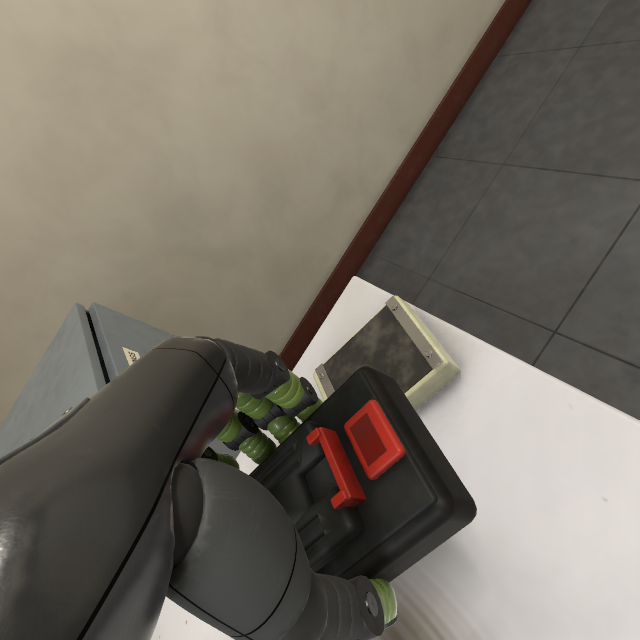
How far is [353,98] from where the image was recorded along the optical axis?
124.3 cm

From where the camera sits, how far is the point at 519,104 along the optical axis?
1.30 metres

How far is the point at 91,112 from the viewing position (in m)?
0.93

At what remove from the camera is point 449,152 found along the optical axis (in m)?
1.42

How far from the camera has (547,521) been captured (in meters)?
0.21

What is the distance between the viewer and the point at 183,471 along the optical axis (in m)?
0.09

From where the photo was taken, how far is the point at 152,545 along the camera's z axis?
0.243ft

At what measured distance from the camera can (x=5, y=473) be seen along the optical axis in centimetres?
7.2

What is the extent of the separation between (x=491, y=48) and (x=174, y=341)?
1.71 metres

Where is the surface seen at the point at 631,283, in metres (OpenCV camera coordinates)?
(0.664, -0.078, 0.899)

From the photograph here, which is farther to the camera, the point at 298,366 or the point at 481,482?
the point at 298,366

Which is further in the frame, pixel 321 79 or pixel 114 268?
pixel 321 79

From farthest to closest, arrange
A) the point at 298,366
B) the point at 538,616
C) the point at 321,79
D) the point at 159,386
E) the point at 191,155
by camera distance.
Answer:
the point at 321,79, the point at 191,155, the point at 298,366, the point at 538,616, the point at 159,386

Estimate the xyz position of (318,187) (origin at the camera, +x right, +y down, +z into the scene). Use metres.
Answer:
(-0.005, -0.406, 1.294)

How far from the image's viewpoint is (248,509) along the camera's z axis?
3.70 inches

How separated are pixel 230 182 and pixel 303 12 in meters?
0.46

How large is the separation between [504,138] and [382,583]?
1.41m

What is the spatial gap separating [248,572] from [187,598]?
0.043 ft

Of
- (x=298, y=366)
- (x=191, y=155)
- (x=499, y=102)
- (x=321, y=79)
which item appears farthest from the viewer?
(x=499, y=102)

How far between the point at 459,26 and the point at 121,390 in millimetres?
1636

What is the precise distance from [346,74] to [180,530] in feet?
4.42

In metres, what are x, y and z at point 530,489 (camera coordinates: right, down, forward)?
(0.110, 0.089, 0.221)

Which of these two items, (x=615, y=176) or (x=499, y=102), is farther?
(x=499, y=102)
